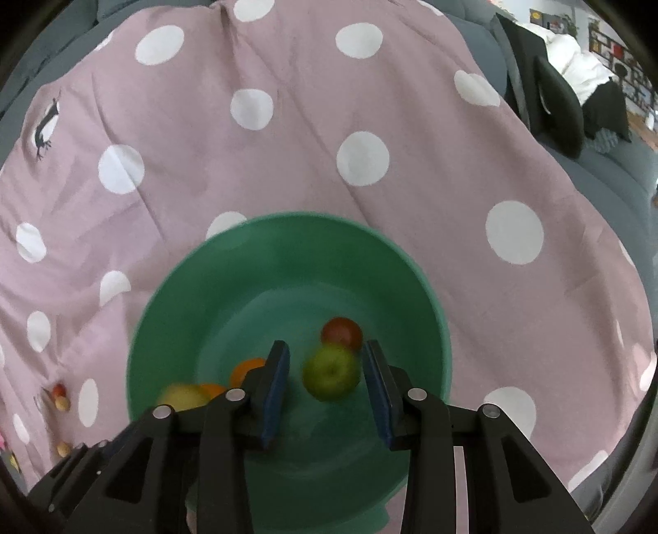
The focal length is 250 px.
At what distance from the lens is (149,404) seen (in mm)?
129

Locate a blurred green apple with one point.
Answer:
(331, 372)

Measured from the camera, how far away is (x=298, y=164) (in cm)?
30.3

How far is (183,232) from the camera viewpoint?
305 millimetres

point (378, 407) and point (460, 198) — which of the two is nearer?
point (378, 407)

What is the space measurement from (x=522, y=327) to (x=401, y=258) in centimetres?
15.9

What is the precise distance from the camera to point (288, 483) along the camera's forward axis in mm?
133

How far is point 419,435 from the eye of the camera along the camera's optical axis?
61mm

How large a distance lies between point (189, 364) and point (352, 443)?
14.3 cm

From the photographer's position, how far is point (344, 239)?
0.18m

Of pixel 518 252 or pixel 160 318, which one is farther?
pixel 518 252

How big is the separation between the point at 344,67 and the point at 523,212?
278 millimetres

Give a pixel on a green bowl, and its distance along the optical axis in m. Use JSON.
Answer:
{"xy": [288, 220], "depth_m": 0.184}

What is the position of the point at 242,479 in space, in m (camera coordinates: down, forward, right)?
(0.050, 0.047, -0.022)

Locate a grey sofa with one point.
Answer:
(609, 173)

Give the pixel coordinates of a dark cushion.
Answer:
[555, 111]

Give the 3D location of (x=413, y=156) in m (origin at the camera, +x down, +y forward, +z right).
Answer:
(-0.142, 0.250, 0.097)

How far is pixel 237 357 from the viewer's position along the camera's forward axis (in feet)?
0.67

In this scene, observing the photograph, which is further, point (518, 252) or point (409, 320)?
point (518, 252)

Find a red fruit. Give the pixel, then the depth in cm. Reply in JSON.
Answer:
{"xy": [341, 333], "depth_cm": 17.8}

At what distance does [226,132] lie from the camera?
0.28 meters

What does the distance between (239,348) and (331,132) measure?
10.53 inches
